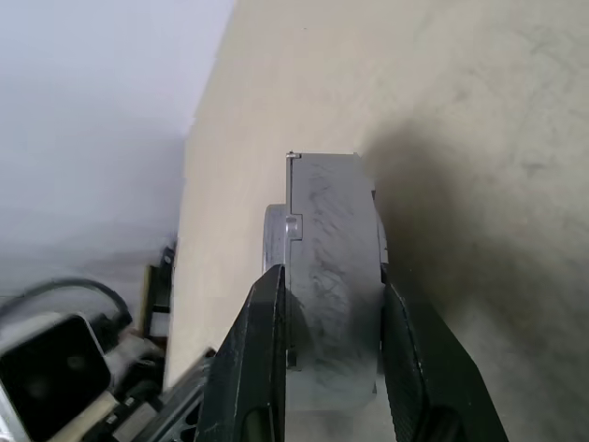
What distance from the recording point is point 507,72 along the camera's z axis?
106mm

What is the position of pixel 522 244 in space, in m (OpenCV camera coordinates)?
(0.056, 0.006, 0.091)

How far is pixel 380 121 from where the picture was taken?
160 mm

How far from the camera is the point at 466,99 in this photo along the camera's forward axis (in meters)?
0.118

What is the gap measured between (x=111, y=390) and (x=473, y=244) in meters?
0.158

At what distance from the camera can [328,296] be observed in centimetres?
8.5

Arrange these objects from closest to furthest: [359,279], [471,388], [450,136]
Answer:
[471,388] → [359,279] → [450,136]

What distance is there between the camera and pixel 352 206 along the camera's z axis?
3.71 inches

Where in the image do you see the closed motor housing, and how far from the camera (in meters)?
(333,270), 0.086 meters

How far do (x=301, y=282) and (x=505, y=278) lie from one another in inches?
2.08

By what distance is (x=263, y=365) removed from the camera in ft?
0.219

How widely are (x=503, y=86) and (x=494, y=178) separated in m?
0.027

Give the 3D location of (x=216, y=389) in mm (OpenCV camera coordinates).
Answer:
(-14, 30, 65)

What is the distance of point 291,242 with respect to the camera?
0.088m

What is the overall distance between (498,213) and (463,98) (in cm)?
4.2

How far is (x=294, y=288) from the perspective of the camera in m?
0.085

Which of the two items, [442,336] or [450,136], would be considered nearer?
[442,336]

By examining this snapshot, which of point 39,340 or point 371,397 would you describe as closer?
point 371,397
